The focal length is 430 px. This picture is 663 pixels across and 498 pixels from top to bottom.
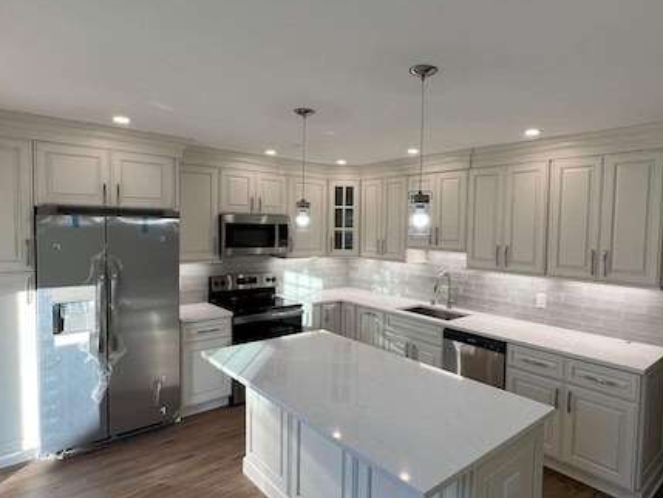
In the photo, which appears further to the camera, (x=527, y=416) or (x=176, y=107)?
(x=176, y=107)

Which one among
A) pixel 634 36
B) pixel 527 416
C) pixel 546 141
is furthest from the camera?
pixel 546 141

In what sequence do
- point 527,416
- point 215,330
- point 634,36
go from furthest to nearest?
point 215,330 > point 527,416 > point 634,36

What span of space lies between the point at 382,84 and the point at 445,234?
89.6 inches

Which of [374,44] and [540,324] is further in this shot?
[540,324]

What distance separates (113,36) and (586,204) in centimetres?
302

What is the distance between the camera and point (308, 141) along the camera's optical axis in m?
3.79

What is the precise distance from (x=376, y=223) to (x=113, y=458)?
3190 mm

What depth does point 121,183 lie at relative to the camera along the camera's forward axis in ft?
12.0

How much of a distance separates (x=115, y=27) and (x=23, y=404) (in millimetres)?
2869

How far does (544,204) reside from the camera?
10.8 ft

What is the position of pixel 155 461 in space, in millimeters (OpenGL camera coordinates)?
(-1257, -1551, -3339)

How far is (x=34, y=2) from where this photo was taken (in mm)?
1588

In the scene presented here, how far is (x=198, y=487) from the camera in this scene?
2.99m

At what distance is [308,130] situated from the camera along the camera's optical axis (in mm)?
3357

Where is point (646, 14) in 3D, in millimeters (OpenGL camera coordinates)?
(1044, 775, -1323)

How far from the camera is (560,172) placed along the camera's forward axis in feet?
10.4

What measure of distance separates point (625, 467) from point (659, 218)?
5.29 feet

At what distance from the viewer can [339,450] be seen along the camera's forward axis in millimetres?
2220

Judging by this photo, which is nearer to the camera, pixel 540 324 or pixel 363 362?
pixel 363 362

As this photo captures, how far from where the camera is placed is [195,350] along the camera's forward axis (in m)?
4.00

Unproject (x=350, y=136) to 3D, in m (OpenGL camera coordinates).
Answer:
(0.17, 0.90, -3.52)

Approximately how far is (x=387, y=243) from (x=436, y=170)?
1031mm
